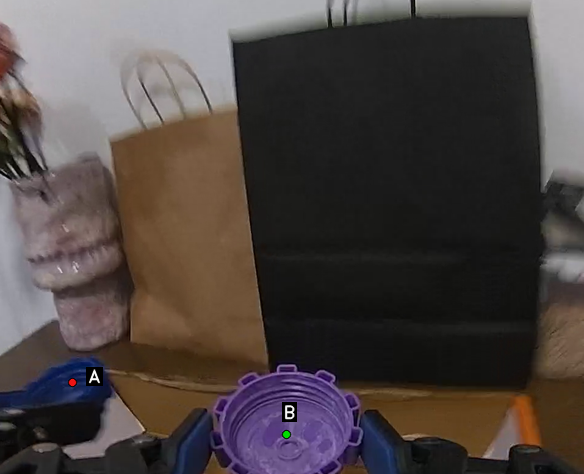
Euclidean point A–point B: 11 cm
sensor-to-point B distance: 14 cm
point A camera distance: 18 cm
